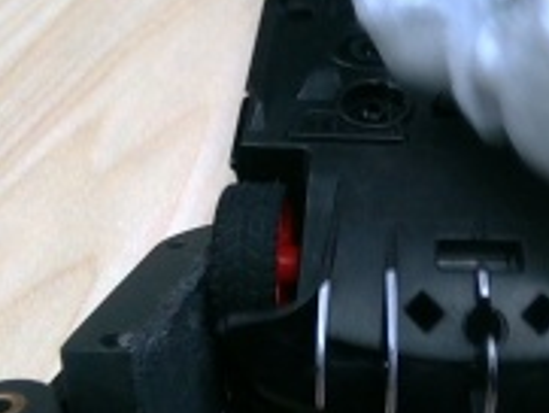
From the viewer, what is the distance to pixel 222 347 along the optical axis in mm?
83

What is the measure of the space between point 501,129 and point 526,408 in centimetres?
3.3

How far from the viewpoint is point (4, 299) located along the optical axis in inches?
5.49

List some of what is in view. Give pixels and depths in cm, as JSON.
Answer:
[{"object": "black toy car", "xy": [468, 359], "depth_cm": 6.6}]

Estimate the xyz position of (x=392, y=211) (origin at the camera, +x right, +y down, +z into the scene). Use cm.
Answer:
(1.4, 0.1, 7.7)

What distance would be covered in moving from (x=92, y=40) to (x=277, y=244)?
0.386 feet

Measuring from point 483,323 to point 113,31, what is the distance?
0.138 m

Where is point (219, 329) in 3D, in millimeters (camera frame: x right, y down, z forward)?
(-6, 14, 77)

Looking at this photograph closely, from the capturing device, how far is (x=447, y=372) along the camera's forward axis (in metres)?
0.066

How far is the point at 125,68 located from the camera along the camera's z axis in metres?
0.169

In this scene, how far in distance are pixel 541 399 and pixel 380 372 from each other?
1.7cm

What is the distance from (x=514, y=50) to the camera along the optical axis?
70 millimetres

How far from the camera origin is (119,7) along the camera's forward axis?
0.182 m

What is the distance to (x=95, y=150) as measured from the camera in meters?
0.156

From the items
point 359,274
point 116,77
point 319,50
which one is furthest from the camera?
point 116,77

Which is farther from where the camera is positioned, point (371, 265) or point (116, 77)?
point (116, 77)

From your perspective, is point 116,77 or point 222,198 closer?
point 222,198

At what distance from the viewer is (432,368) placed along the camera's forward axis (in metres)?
0.066
